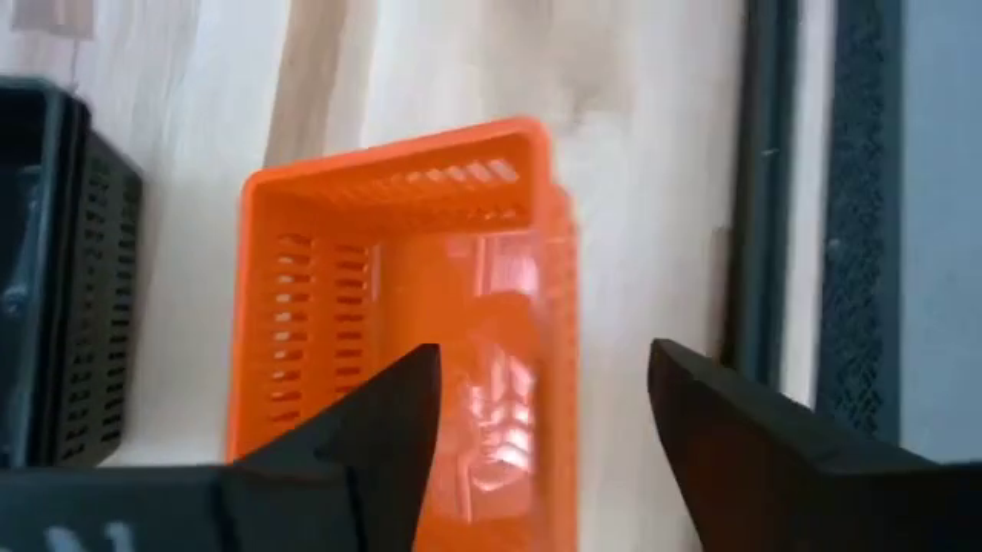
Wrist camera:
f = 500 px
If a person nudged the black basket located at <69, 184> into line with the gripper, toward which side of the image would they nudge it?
right
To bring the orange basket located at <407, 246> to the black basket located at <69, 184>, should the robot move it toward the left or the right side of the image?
left
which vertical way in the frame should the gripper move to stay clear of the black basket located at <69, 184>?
down
